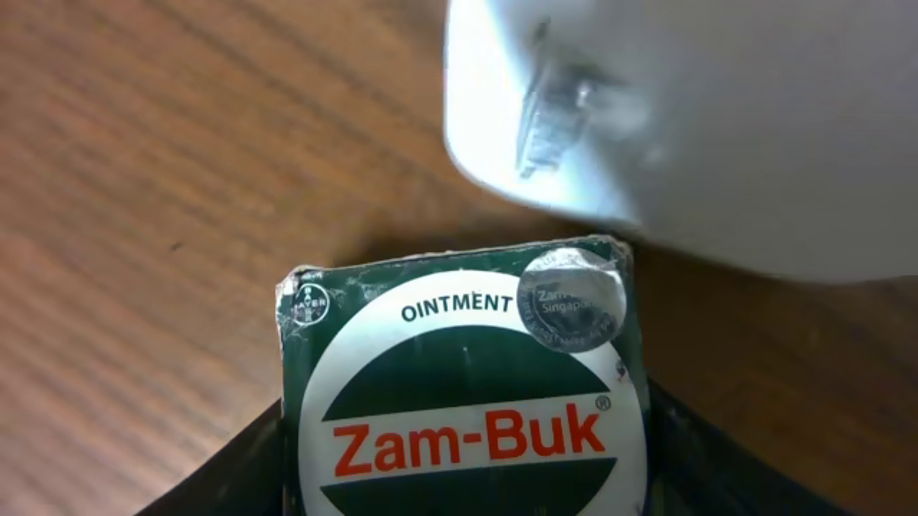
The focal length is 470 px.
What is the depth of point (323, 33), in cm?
11.6
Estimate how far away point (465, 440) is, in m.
0.071
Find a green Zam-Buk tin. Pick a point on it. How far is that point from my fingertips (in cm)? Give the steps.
Where the fingertips would meet: pixel (454, 426), depth ≈ 9.5 cm
Green Zam-Buk tin: pixel (466, 406), depth ≈ 7.2 cm
Ahead = object depth - fingertip depth = 7.2 - 9.5 = -2.3 cm
Right of the fingertips ≈ 0.2 cm
Down from the fingertips ≈ -1.1 cm
Straight-line distance = √(ahead² + right² + down²) = √((-2.3)² + 0.2² + (-1.1)²) = 2.6 cm
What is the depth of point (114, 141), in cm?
11.2
